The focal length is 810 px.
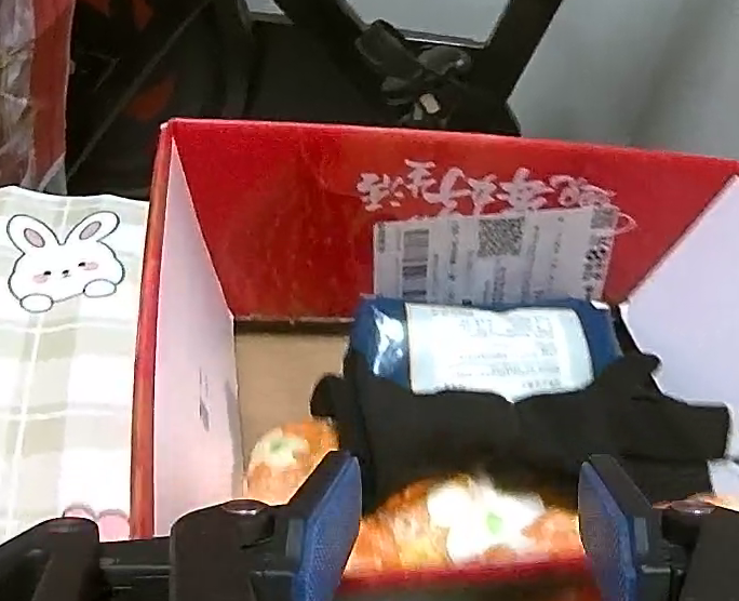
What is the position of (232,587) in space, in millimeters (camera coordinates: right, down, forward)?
(-15, 31, 84)

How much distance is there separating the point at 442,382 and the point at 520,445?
64mm

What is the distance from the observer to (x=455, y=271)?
1.394 ft

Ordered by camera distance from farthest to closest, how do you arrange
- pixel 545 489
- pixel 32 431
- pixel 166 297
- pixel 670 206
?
pixel 670 206 → pixel 32 431 → pixel 545 489 → pixel 166 297

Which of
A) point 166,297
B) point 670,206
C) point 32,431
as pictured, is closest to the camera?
point 166,297

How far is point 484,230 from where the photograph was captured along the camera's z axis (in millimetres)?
412

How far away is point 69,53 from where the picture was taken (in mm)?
989

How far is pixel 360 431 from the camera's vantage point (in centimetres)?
33.3

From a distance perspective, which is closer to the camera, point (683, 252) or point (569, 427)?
point (569, 427)

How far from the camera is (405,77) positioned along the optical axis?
0.896 m

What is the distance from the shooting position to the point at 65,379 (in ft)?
1.296

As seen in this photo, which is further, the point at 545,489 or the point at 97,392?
the point at 97,392

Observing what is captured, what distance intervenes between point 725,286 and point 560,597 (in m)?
0.243

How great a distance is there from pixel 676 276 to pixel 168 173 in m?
0.279

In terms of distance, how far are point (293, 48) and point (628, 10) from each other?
0.580m

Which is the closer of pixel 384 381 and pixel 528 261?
pixel 384 381

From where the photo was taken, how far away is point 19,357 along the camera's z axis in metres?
0.402

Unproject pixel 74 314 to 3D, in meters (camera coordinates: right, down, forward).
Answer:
(-0.166, 0.008, 0.431)

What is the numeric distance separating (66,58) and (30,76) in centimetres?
9.6

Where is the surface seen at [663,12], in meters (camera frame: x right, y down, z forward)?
(0.491, -0.492, 1.245)

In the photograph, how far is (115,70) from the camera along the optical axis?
1.089 meters

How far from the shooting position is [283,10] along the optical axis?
41.15 inches

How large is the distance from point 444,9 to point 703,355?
1.032 meters
